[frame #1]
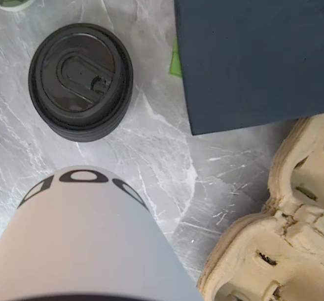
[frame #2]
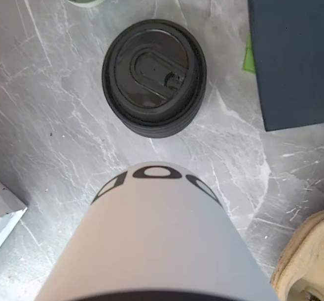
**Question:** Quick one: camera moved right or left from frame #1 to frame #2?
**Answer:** left

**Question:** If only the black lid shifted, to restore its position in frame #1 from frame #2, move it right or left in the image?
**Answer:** left

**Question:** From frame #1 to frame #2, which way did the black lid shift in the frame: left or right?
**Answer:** right

